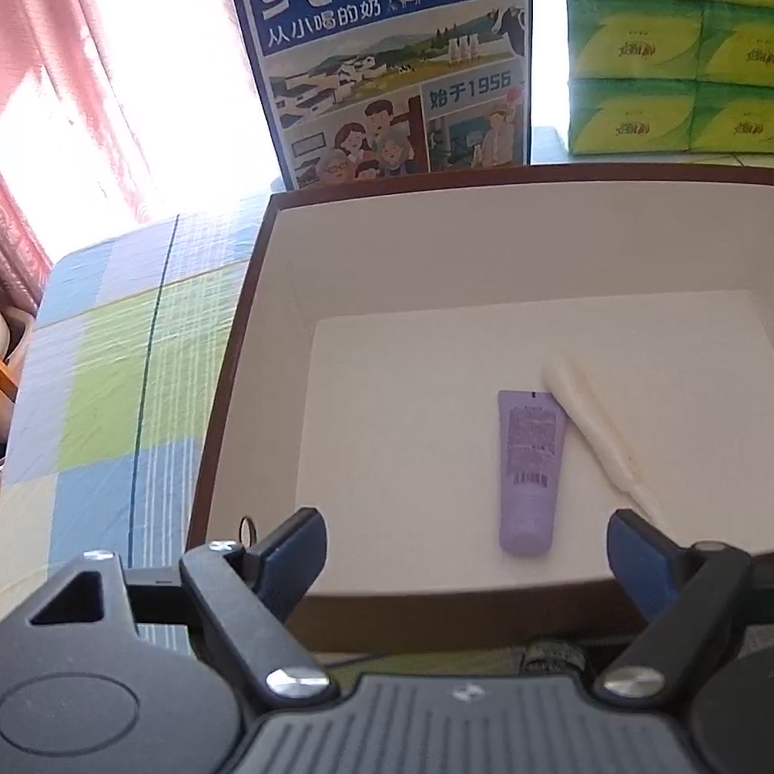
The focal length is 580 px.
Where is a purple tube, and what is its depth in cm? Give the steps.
Pixel: (531, 470)
Endpoints: (499, 474), (560, 474)
Size in pixels = 560 - 499 = 61 px
Actual size ≈ 3.4 cm
Distance = focal length · actual size / size in pixels = 580 · 3.4 / 61 = 32.3 cm
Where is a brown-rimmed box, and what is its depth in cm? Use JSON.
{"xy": [226, 381], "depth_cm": 25.1}
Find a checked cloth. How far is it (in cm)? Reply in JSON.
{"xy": [95, 381], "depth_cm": 39.8}
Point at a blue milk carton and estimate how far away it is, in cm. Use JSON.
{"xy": [388, 42], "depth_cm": 35.0}
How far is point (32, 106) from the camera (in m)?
0.921
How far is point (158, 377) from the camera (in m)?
0.396
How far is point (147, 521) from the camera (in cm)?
32.7
